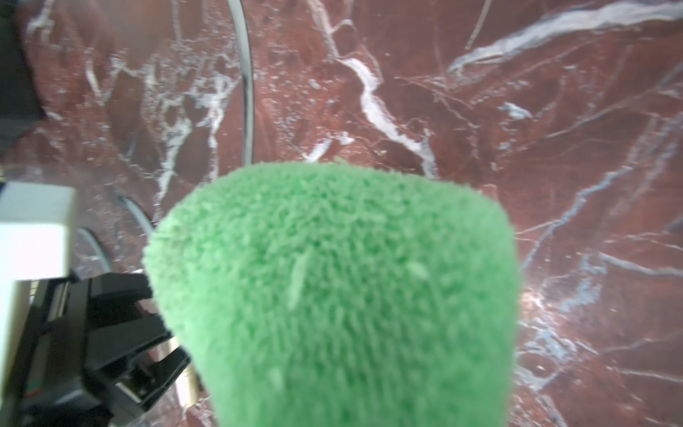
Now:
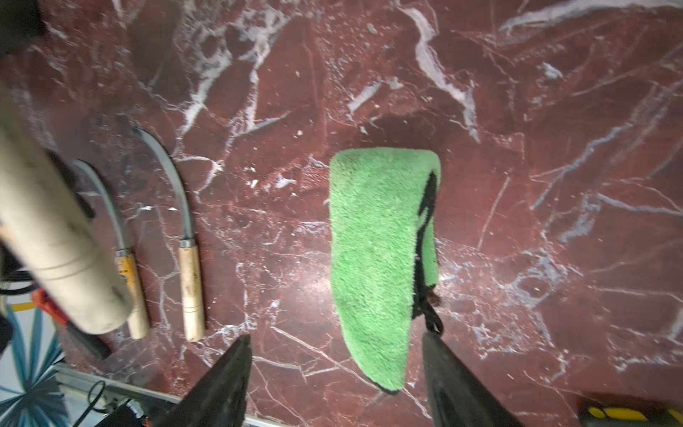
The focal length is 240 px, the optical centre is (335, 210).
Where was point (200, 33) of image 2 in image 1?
[162, 104]
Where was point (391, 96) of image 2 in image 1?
[344, 152]
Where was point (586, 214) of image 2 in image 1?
[589, 278]
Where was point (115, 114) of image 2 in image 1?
[104, 184]
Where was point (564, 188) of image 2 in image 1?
[555, 247]
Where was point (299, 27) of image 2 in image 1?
[246, 90]
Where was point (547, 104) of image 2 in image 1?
[518, 149]
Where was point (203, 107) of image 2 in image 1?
[173, 174]
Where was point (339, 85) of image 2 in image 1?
[290, 144]
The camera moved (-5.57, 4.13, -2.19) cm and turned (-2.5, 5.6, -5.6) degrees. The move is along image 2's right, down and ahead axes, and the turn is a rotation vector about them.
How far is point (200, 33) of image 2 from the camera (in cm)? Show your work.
Match in image 1: (162, 104)
Lens distortion: small, but non-square pixels can throw off triangulation
Depth by eye: about 26.1 cm
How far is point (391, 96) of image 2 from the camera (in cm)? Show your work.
Match in image 1: (344, 152)
Lens distortion: small, but non-square pixels can throw off triangulation
Depth by eye: about 20.7 cm
